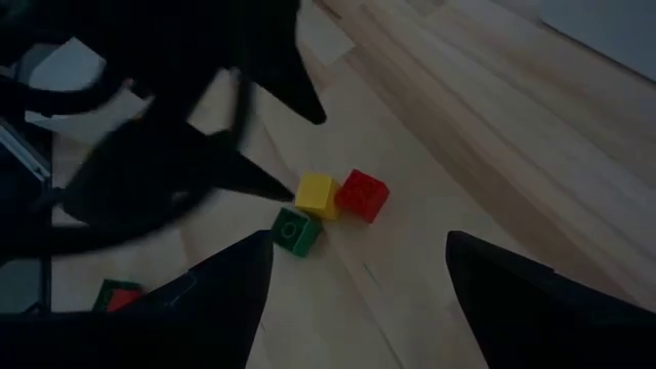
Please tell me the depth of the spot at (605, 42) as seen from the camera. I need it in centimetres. 24.8
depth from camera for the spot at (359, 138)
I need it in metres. 0.315
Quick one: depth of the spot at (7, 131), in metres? 0.498
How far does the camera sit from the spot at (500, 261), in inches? 3.2
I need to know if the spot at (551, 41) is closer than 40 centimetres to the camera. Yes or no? yes
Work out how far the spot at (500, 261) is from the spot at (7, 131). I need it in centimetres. 68.3
